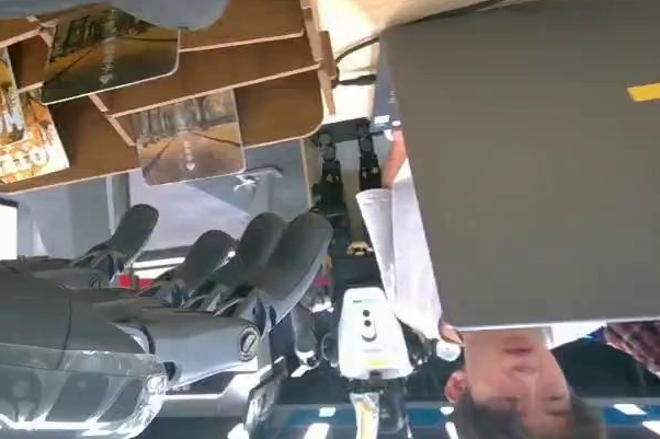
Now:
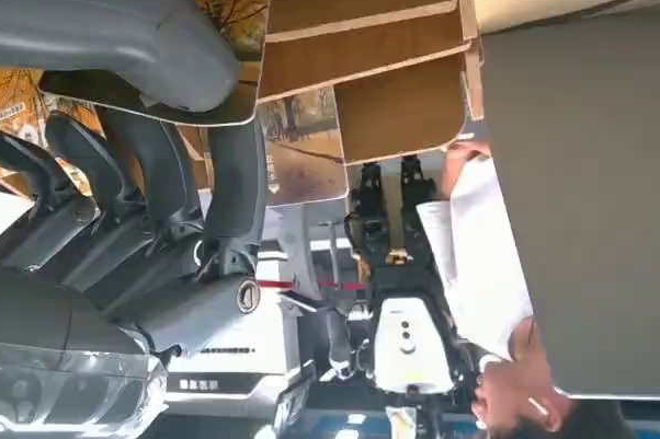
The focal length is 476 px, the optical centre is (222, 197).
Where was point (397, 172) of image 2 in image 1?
[355, 167]
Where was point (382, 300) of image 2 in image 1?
[344, 291]
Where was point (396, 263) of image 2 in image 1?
[356, 254]
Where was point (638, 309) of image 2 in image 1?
[510, 253]
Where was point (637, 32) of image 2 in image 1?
[520, 22]
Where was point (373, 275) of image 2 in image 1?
[334, 267]
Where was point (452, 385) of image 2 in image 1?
[411, 370]
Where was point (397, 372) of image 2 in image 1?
[360, 359]
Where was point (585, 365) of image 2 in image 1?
[467, 302]
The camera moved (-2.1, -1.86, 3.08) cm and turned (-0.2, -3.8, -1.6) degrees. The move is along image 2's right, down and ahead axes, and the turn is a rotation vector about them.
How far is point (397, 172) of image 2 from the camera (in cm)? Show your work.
Match in image 1: (355, 167)
Lens distortion: small
Without the rotation = (355, 167) rotated by (0.2, 3.8, 1.6) degrees = (391, 169)
Disparity in x = 391 - 397 = -6 px, too small to triangulate
Depth by eye: about 229.4 cm
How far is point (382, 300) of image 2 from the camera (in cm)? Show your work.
Match in image 1: (344, 291)
Lens distortion: small
Without the rotation = (344, 291) rotated by (0.2, 3.8, 1.6) degrees = (375, 295)
Disparity in x = 375 - 382 = -7 px, too small to triangulate
Depth by eye: about 193.2 cm
